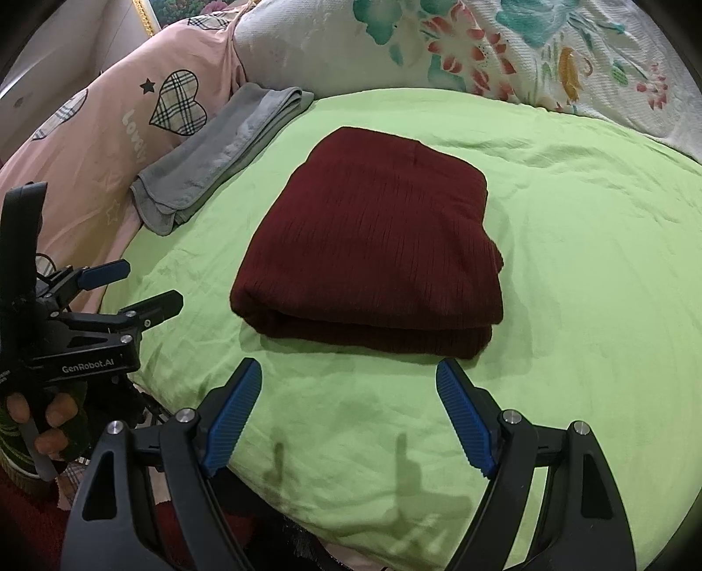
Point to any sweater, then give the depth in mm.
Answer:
(373, 245), 200 mm
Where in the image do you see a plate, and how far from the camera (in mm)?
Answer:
Not in the image.
